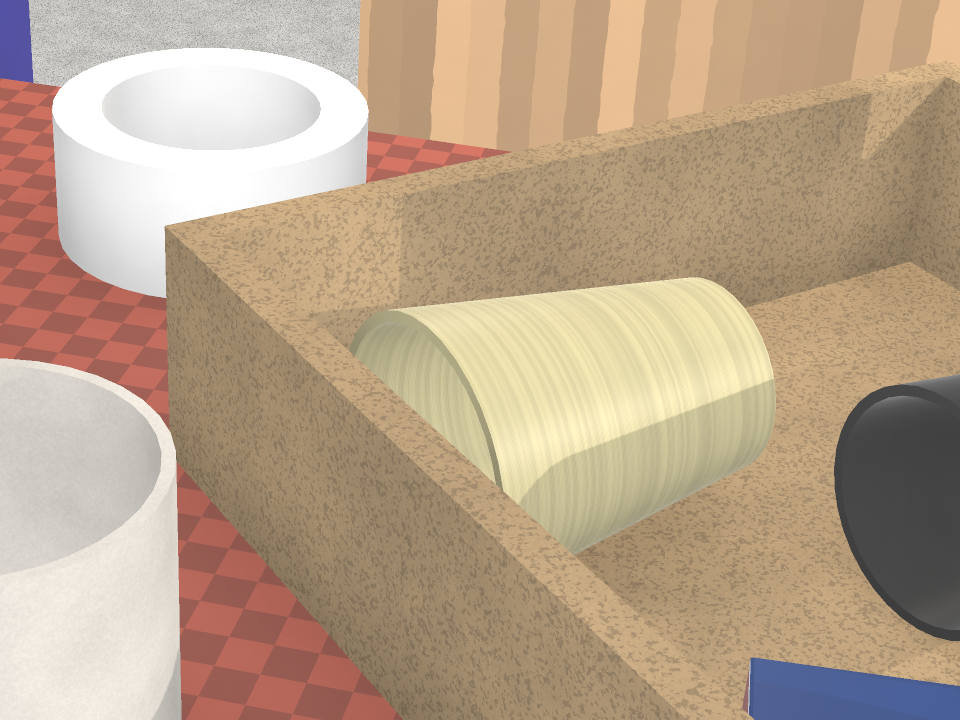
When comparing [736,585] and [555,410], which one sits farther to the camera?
[736,585]

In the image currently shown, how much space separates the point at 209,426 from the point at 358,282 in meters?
0.063

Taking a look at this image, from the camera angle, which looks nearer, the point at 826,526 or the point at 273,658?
the point at 273,658

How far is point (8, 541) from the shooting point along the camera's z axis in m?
0.448

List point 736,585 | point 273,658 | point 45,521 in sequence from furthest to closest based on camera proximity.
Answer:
point 736,585
point 273,658
point 45,521

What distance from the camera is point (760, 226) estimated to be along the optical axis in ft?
2.117

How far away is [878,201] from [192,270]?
26.9 centimetres

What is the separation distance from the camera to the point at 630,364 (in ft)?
1.605

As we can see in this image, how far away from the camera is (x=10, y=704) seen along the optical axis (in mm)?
371

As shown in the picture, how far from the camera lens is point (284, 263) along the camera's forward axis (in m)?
0.542

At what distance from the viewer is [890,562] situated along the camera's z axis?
0.523m

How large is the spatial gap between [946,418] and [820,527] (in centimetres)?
4.8

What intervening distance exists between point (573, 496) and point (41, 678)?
153 mm

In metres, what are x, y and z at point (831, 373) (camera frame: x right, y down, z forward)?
(0.115, 0.004, 0.625)

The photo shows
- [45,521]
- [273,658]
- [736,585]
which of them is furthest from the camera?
[736,585]

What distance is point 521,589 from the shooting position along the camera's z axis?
406 mm

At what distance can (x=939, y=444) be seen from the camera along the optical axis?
53.4cm

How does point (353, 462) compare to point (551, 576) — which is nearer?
point (551, 576)

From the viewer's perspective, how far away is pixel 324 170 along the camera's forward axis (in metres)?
0.644

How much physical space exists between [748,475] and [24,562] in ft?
0.727

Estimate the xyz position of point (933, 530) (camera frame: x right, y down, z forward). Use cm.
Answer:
(12.6, 4.7, 53.1)

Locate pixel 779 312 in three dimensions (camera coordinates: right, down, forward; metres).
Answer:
(0.103, -0.016, 0.659)

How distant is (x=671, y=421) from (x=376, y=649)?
95mm
